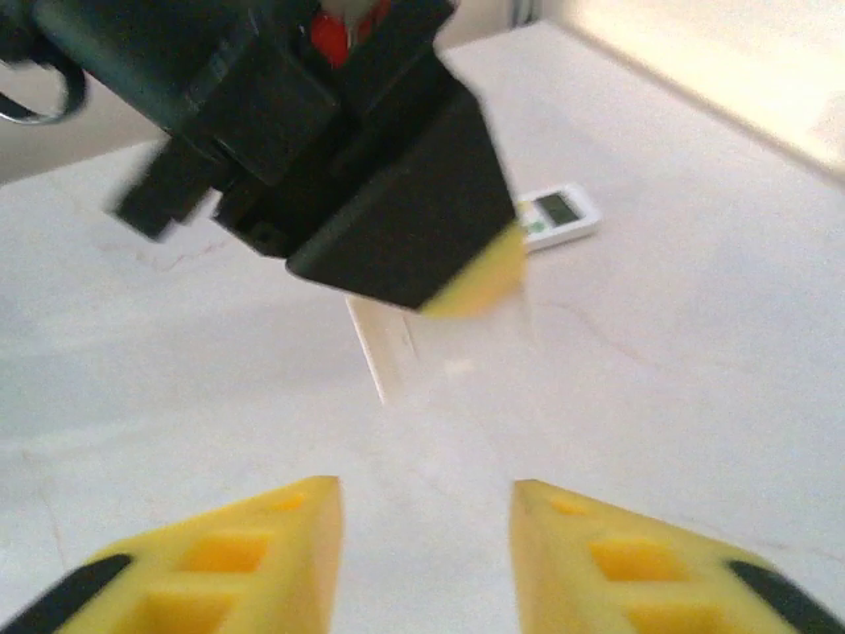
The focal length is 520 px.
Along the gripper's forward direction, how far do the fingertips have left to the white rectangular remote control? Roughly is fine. Around 352 millimetres
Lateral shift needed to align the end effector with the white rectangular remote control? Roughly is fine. 110 millimetres to the right
